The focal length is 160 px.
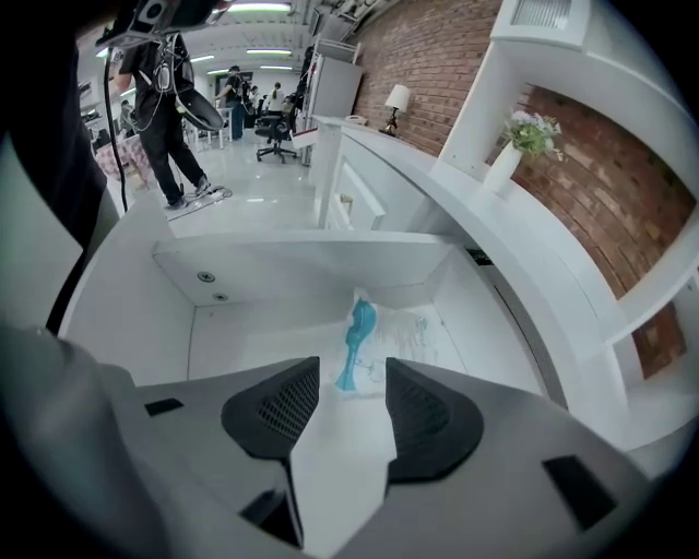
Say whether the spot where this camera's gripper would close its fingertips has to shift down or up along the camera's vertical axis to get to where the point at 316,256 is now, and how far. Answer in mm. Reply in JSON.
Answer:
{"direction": "up", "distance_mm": 72}

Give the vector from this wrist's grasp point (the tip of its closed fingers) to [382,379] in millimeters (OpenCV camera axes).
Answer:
(34, 34, 22)

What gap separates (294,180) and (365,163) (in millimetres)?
1890

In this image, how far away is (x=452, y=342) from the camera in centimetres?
18.6

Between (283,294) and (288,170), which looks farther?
(288,170)

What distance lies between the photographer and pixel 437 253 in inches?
7.09

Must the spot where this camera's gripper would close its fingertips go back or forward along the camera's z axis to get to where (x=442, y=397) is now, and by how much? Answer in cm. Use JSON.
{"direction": "back", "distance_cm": 4.9}

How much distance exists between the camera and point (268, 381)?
0.070m

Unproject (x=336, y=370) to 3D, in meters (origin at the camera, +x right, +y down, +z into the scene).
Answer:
(-0.013, 0.080, 0.133)

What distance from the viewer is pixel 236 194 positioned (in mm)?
1339

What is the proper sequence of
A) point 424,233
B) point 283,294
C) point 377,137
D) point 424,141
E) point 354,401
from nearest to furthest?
point 354,401
point 283,294
point 424,233
point 377,137
point 424,141

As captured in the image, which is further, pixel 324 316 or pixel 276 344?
pixel 324 316

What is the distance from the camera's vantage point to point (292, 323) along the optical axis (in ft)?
0.510

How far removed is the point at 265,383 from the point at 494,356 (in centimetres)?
20.3

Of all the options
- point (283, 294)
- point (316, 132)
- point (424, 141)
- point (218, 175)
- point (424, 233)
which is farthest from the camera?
point (218, 175)

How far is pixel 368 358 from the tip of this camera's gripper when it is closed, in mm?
41

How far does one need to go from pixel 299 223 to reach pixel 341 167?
3.209ft

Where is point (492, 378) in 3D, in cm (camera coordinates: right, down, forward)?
(15.1, 10.7, 13.0)

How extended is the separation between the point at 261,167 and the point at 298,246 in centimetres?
256.2

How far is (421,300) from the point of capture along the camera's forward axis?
21.6cm

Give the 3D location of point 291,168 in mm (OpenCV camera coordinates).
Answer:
(-843, -1533, 1967)

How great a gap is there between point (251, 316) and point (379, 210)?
0.226 meters

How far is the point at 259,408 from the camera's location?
0.180 feet

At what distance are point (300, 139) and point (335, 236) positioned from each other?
1.878 metres

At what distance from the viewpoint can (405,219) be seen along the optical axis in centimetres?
19.2

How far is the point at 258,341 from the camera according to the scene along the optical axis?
0.137m

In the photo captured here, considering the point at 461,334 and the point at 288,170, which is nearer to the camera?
the point at 461,334
